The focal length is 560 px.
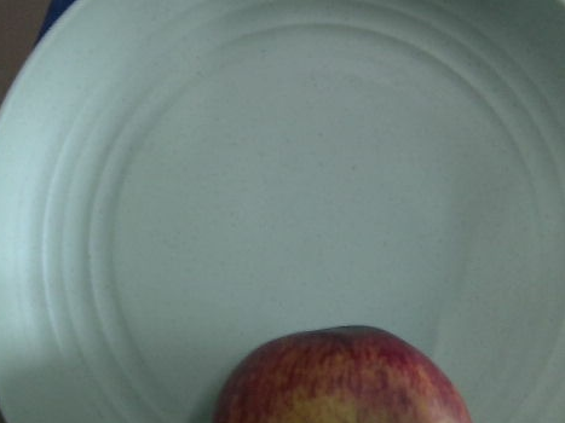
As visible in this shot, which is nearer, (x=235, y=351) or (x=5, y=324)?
(x=5, y=324)

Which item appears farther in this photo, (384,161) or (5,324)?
(384,161)

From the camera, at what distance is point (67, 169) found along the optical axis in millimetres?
191

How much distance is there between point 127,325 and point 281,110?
0.095m

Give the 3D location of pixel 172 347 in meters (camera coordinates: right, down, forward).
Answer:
(-0.039, 0.049, 0.202)

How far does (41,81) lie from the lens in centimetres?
17.0

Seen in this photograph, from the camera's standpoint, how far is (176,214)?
0.201 meters

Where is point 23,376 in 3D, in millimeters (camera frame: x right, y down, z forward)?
(-84, 53, 180)

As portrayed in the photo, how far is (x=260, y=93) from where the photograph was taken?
20.0 cm

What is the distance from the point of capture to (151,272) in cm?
20.1

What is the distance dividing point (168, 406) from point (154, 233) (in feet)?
0.202

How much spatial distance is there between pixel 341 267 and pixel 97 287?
3.44 inches

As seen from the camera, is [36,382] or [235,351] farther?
[235,351]

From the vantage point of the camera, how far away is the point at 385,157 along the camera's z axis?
20.3 cm

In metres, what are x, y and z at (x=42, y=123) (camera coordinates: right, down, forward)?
(-0.078, -0.029, 0.178)

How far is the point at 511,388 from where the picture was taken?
0.660ft

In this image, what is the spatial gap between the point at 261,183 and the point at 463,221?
7.4 centimetres

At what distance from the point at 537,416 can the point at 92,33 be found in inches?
7.71

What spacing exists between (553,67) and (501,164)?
37 millimetres

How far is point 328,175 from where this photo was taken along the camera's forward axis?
20.2 centimetres

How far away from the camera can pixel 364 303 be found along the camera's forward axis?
204mm
